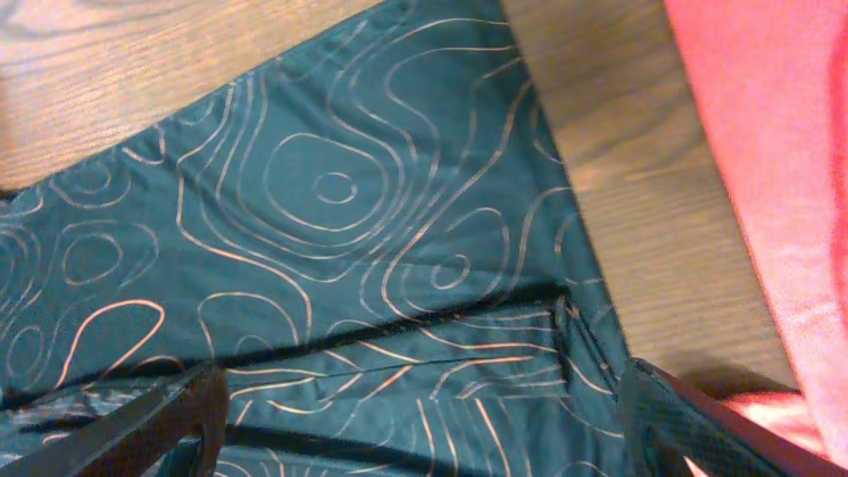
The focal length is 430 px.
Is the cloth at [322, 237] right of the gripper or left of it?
left
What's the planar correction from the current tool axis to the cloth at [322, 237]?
left: 7cm, down: 5cm
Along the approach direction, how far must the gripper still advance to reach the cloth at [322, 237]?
19cm
